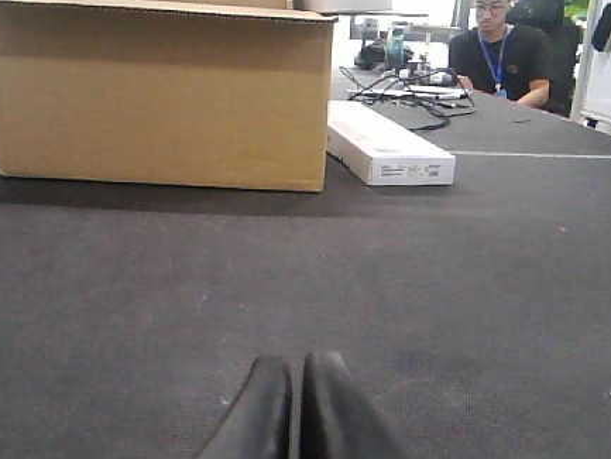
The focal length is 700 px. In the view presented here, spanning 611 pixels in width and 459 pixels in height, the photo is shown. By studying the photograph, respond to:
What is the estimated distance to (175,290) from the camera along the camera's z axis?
0.640 m

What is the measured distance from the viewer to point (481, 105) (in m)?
2.061

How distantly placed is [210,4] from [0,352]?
0.547 metres

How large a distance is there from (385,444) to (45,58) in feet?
3.045

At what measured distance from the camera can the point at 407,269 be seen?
0.727m

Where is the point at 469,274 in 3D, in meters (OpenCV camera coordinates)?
(0.168, 0.046, 0.719)

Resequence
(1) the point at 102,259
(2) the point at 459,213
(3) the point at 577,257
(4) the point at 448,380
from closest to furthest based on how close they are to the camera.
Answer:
(4) the point at 448,380 → (1) the point at 102,259 → (3) the point at 577,257 → (2) the point at 459,213

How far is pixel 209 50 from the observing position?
91.4cm

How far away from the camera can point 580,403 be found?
0.492 metres

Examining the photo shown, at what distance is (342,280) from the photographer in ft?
2.253

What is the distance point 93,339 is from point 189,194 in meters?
0.435

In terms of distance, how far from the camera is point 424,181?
1.071m

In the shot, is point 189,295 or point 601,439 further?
point 189,295

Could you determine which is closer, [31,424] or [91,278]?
[31,424]

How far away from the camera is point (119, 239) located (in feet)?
2.511

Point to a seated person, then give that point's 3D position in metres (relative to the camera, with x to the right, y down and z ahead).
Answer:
[500,47], at (0.873, -0.816, 3.148)

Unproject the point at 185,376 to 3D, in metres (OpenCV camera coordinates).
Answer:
(-0.084, 0.104, 0.494)

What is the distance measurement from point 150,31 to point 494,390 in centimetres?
64.0
